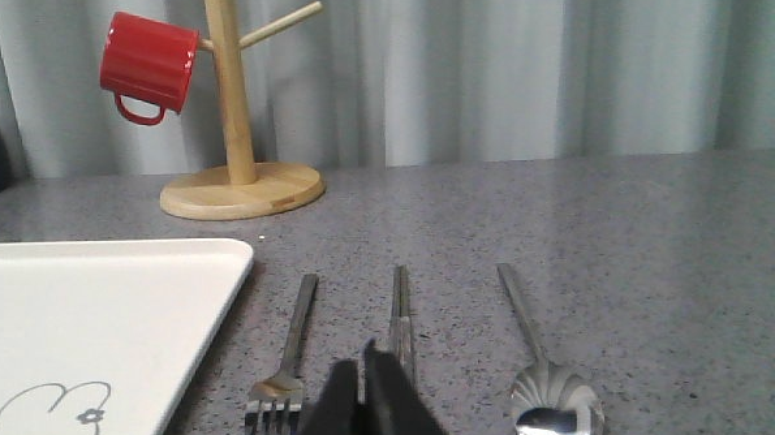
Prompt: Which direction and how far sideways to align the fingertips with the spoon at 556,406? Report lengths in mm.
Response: 79 mm right

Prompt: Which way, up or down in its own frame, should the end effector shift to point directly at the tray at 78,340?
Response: down

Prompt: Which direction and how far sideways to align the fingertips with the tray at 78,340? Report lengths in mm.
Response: 155 mm left

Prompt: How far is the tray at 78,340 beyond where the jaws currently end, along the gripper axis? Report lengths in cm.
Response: 21.1 cm

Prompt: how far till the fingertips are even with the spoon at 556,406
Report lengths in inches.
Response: 4.9 in

